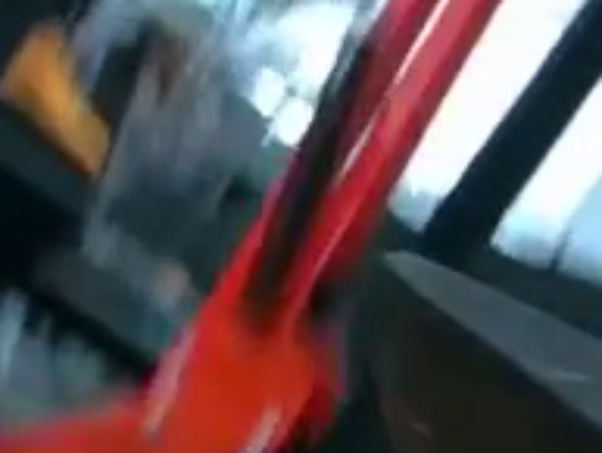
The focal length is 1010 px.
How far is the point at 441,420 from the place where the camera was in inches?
3.76

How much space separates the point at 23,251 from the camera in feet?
3.58

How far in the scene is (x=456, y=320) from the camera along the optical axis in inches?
3.65

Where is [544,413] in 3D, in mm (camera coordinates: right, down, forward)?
(17, 13, 81)

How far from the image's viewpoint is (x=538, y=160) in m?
0.80

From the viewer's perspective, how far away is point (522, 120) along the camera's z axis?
2.612 ft

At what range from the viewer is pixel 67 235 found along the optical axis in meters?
1.15

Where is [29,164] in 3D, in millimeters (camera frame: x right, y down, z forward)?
(-300, -67, 1088)

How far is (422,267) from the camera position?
0.11 meters

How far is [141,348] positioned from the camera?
3.687 feet

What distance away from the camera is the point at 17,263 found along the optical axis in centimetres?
108.9

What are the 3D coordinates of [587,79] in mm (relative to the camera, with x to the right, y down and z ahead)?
(204, -110, 800)
